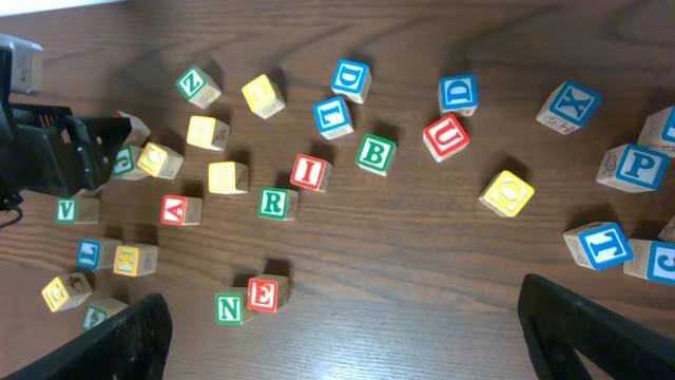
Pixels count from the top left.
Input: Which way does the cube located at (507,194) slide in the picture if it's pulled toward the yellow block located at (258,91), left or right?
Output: left
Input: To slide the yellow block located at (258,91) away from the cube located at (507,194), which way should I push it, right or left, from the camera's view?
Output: left
